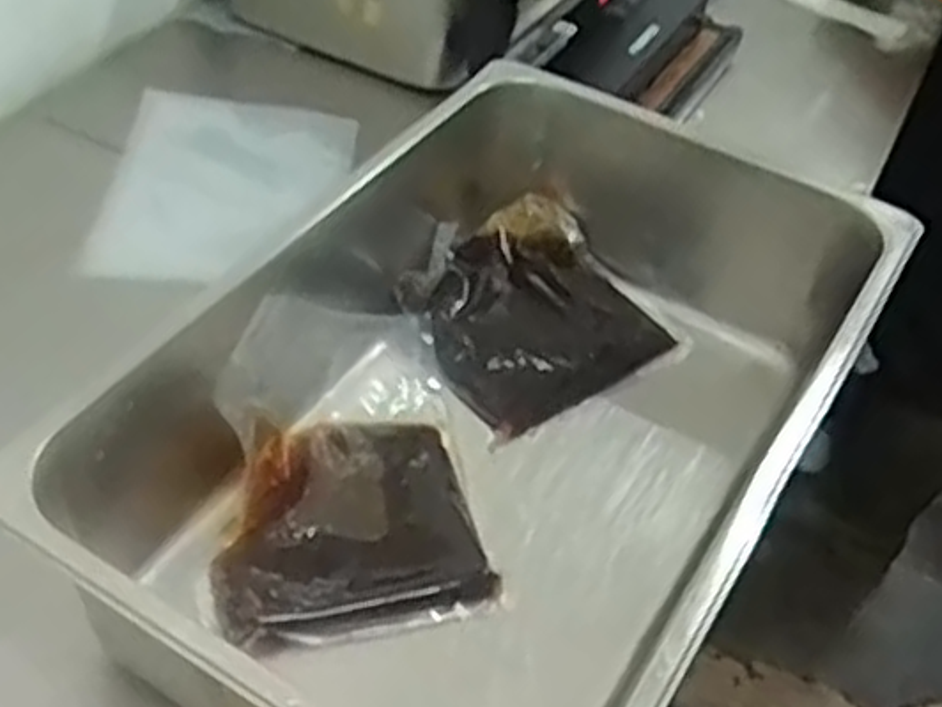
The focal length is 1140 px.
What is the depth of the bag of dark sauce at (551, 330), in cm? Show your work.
Opposite edges: (442, 223), (559, 416)
Actual size ≈ 16.7 cm
Size in pixels = √((559 - 442)² + (416 - 223)²) = 226 px
Distance from the camera = focal length · actual size / size in pixels = 1140 · 16.7 / 226 = 84.2 cm
